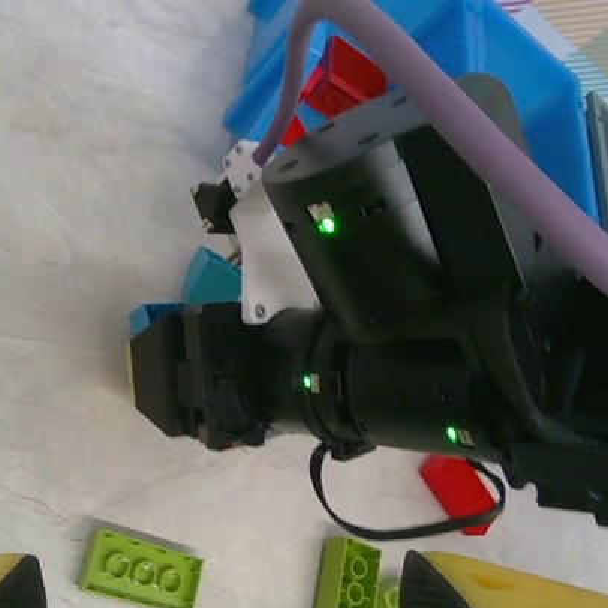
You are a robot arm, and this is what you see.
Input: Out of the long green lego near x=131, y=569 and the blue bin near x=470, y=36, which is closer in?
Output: The long green lego.
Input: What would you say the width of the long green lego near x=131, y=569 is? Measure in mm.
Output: 32 mm.
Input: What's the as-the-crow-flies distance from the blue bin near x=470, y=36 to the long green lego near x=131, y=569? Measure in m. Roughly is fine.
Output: 0.46 m.
